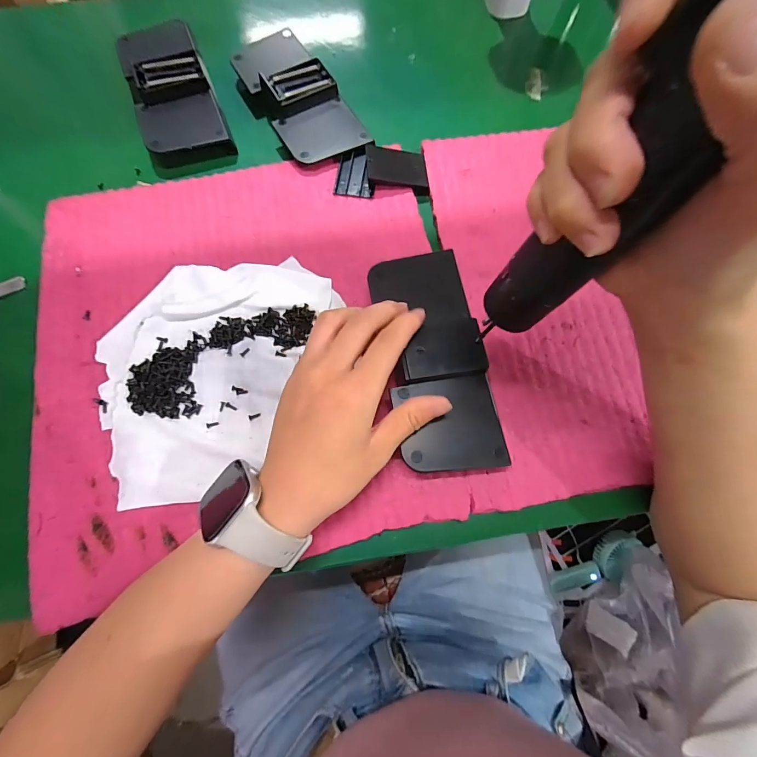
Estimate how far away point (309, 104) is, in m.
0.336
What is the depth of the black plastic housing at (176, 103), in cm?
35.2
